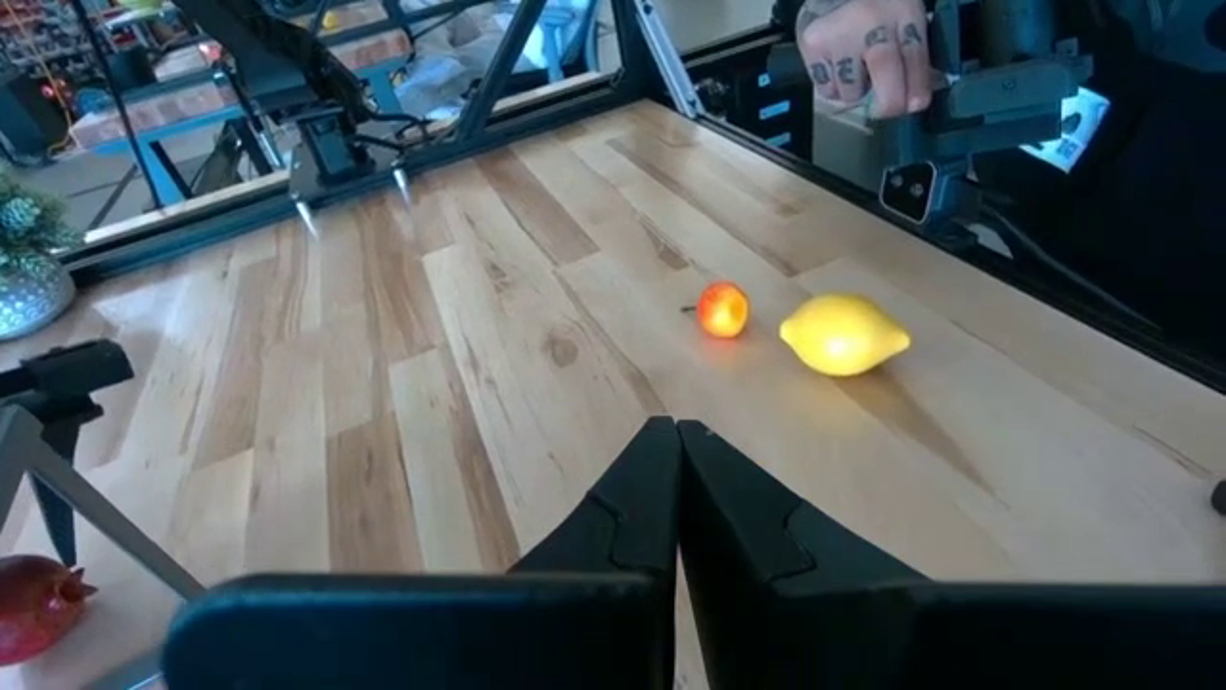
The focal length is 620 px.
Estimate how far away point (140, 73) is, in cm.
167.4
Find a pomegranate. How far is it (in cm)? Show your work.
Location: (45, 593)
Opposite edges: (47, 558), (47, 648)
Apparent size = 648 − 558 = 90 px
Actual size ≈ 4.0 cm
Distance from the camera = focal length × actual size ÷ apparent size = 620 × 4.0 ÷ 90 = 27.6 cm
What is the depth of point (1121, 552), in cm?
23.6
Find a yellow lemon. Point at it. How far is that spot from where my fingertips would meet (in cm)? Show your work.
Where the fingertips would meet: pixel (674, 459), depth ≈ 11.0 cm
Yellow lemon: pixel (845, 336), depth ≈ 31.5 cm
Ahead = object depth − fingertip depth = 31.5 − 11.0 = 20.5 cm
Right of the fingertips ≈ 10.6 cm
Down from the fingertips ≈ -2.6 cm
Straight-line distance = √(ahead² + right² + down²) = √(20.5² + 10.6² + (-2.6)²) = 23.2 cm
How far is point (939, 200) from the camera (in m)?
0.404
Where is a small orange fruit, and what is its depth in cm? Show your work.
Location: (721, 303)
Opposite edges: (724, 282), (724, 336)
Apparent size = 336 − 282 = 54 px
Actual size ≈ 3.2 cm
Distance from the camera = focal length × actual size ÷ apparent size = 620 × 3.2 ÷ 54 = 36.7 cm
